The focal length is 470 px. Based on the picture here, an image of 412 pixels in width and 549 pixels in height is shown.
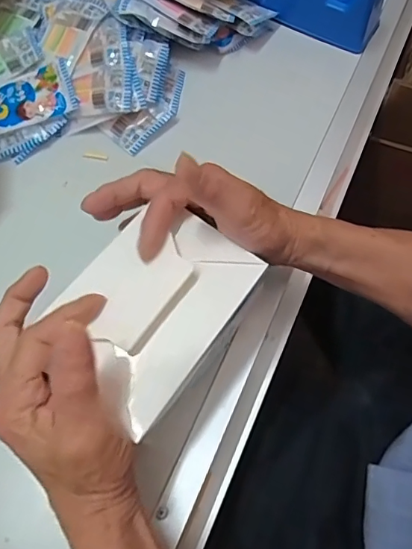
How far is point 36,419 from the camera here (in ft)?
0.996

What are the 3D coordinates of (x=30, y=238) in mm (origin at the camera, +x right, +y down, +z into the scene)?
(-161, -40, 462)

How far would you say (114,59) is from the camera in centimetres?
46.1

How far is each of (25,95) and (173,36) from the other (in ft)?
0.546

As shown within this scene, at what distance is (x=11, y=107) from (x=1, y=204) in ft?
0.335

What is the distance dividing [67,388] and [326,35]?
475mm

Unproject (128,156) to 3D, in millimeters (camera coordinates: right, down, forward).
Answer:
(-78, -125, 479)

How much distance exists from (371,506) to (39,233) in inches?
13.82

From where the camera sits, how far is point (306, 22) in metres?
0.515

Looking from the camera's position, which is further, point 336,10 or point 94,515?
point 336,10

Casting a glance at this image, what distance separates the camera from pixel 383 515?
354 millimetres

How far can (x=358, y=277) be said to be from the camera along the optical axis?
364 mm

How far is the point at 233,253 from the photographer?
13.64 inches

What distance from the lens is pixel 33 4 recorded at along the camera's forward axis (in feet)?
1.728

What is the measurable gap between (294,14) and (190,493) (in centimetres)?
49.8

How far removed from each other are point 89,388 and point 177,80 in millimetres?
359

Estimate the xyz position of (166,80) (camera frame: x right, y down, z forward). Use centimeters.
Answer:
(-4.3, -21.7, 49.9)

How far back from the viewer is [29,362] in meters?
0.309

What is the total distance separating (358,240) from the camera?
35.6cm
